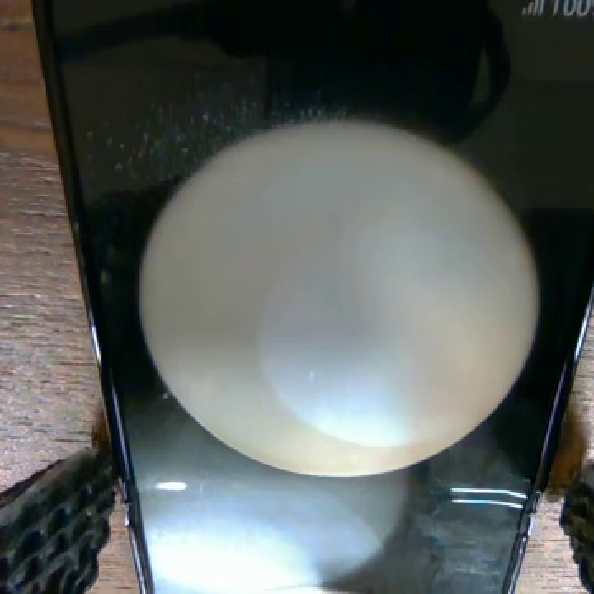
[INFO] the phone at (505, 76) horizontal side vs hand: right
